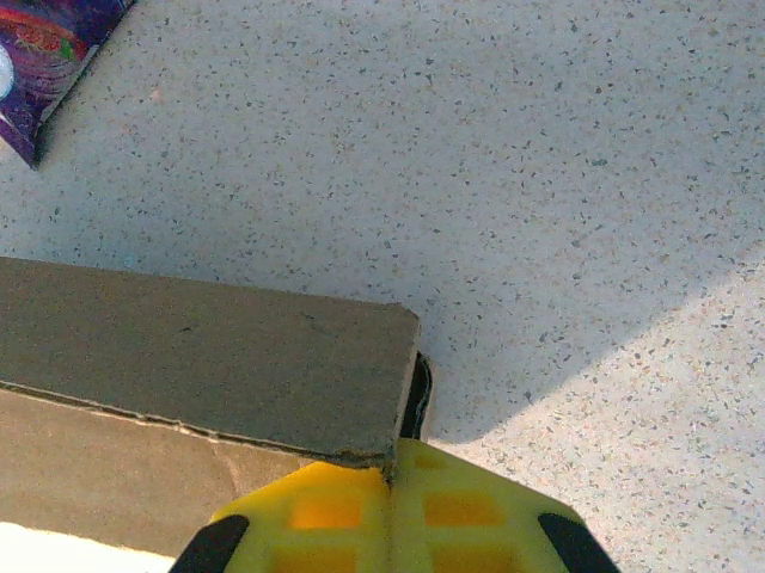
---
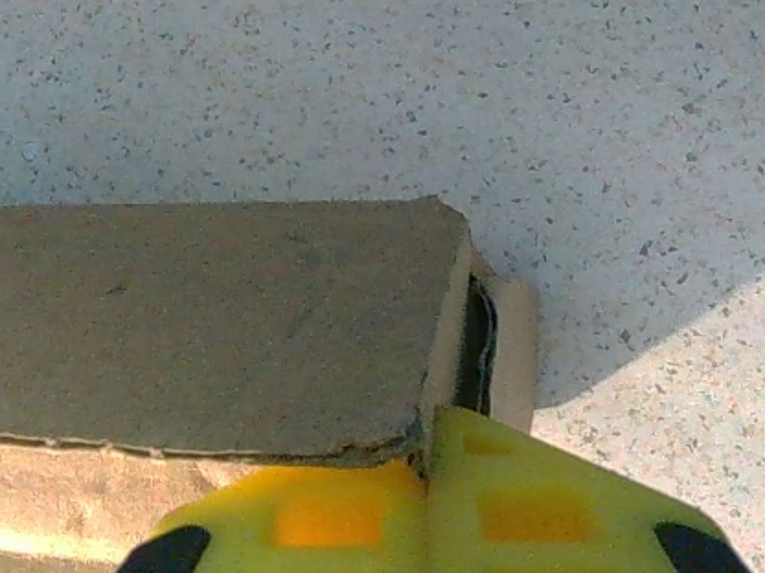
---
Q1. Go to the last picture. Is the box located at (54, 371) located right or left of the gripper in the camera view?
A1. left

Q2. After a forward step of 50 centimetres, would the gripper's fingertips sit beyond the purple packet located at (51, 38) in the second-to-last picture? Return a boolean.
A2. true

